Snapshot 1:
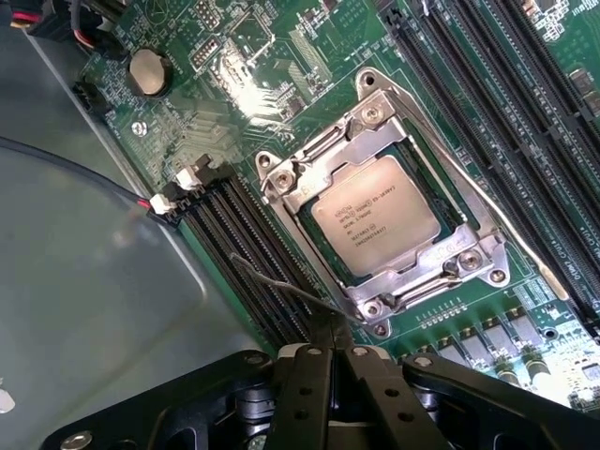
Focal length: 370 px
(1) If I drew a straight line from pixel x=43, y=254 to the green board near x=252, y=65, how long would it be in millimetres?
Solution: 113 mm
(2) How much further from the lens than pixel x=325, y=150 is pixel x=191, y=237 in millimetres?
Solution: 39 mm
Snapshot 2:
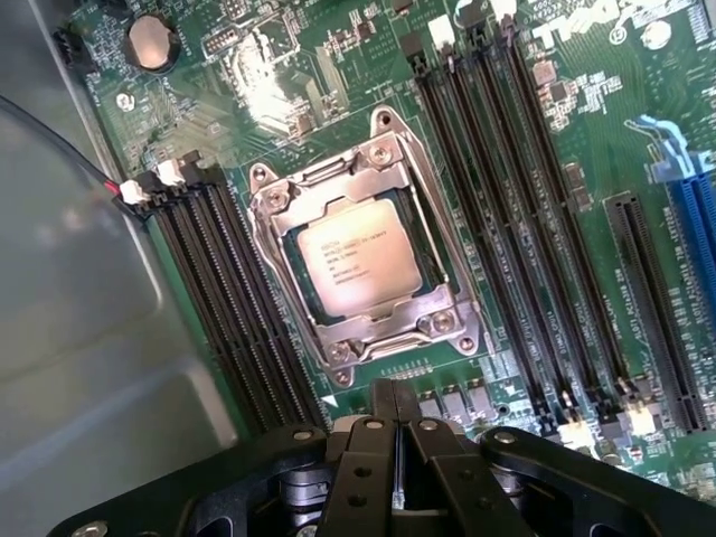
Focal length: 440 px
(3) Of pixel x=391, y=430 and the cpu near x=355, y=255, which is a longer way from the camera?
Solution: the cpu near x=355, y=255
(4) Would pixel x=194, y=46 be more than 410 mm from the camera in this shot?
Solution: no
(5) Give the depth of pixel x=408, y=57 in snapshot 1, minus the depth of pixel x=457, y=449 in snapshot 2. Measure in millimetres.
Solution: 40 mm
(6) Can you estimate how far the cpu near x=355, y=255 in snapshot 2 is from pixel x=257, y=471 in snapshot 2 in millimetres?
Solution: 100 mm
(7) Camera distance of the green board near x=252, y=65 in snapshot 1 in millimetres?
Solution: 161 mm
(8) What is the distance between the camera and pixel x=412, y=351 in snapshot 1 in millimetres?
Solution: 172 mm
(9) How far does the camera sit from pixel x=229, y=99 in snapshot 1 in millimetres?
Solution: 169 mm
